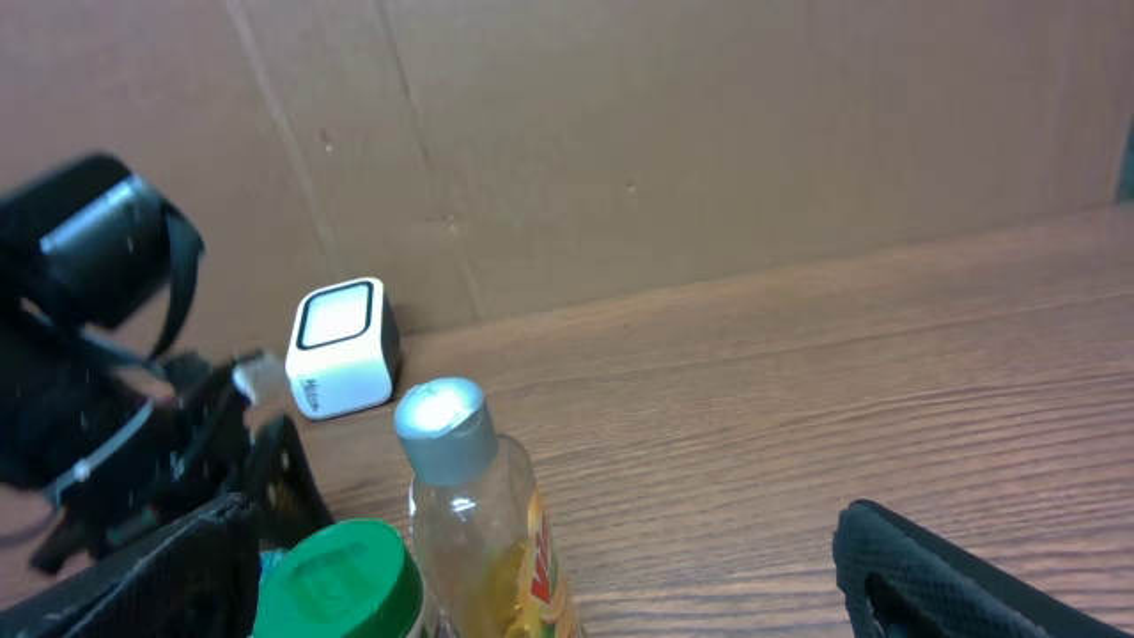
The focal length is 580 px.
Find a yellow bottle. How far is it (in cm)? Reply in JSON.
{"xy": [482, 530], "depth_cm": 19.3}
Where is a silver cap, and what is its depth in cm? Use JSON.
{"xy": [443, 422], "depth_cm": 18.3}
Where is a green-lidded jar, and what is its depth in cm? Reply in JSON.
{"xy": [341, 591], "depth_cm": 23.3}
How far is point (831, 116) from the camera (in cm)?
54.2
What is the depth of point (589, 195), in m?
0.59
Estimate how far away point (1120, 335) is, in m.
0.39
